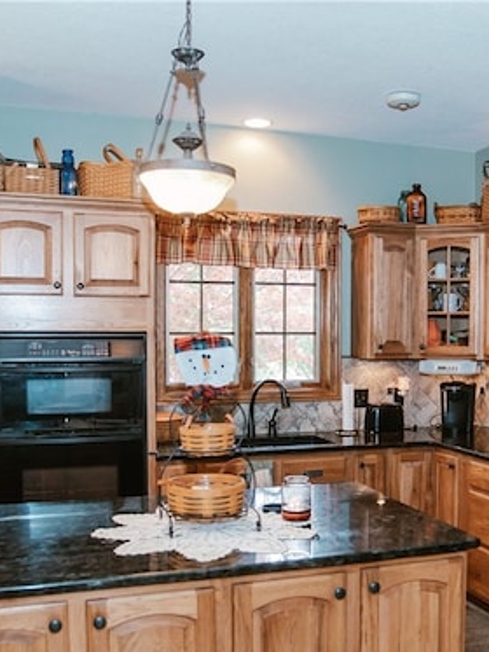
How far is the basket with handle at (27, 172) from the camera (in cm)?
409.0
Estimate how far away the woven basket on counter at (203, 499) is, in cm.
249.4
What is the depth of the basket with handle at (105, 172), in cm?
420.7
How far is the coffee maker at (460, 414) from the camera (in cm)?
521.1
